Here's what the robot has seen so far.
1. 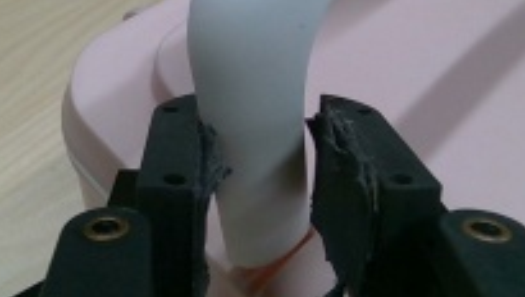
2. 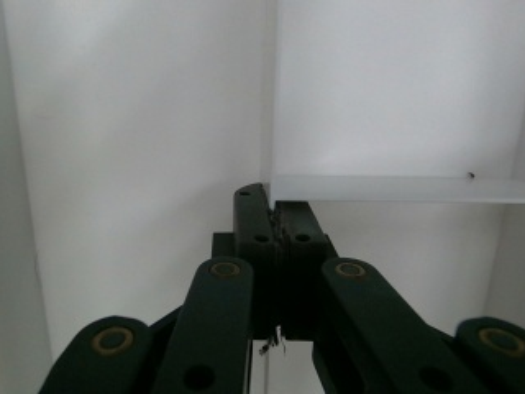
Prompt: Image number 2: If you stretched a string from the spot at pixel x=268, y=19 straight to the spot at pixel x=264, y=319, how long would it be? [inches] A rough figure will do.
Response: 4 inches

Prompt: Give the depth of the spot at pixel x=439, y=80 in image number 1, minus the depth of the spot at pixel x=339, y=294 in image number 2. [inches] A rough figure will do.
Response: 5 inches

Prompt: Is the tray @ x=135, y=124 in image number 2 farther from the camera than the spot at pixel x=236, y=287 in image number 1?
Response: Yes

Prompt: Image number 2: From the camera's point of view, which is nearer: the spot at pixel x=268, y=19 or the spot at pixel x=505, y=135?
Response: The spot at pixel x=268, y=19

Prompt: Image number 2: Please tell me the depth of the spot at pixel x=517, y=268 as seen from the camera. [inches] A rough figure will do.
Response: 6 inches

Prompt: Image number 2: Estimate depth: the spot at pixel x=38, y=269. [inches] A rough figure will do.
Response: 6 inches

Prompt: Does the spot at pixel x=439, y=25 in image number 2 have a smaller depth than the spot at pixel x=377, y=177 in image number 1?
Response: No

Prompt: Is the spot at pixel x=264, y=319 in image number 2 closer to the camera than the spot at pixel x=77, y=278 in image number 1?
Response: No

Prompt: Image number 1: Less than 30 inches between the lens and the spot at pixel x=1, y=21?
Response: Yes

